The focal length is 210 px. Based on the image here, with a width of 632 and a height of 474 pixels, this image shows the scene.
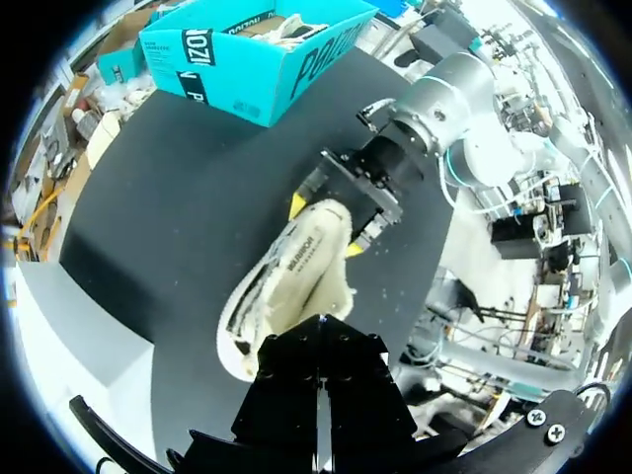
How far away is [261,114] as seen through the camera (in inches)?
9.81

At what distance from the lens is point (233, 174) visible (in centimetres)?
27.0

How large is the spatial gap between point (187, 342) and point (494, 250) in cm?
264.9

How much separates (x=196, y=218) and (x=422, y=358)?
1.143 meters

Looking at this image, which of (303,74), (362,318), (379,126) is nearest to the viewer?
(303,74)

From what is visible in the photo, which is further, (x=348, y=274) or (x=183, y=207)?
(x=348, y=274)

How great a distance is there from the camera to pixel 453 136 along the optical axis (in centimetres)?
18.9

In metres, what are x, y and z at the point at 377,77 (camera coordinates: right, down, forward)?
(0.141, -0.419, 0.392)

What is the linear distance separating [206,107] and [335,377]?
39.2cm

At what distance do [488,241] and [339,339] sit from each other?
2427 millimetres

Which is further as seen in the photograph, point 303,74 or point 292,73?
point 303,74

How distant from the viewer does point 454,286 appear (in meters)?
0.979

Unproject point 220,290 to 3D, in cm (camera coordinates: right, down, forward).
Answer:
(-13.6, 6.4, 25.3)

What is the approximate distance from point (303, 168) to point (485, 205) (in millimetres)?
1987

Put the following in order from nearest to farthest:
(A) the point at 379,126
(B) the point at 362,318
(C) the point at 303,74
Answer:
(C) the point at 303,74 → (B) the point at 362,318 → (A) the point at 379,126

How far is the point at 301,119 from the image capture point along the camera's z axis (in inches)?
12.28

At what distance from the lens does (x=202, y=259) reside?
249 mm

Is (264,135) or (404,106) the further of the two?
(264,135)

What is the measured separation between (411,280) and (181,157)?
1.450ft

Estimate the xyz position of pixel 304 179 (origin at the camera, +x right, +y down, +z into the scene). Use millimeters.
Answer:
(-26, -96, 305)

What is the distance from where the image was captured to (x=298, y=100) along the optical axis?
313 millimetres

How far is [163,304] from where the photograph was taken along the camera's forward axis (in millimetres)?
221

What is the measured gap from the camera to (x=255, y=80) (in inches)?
7.38
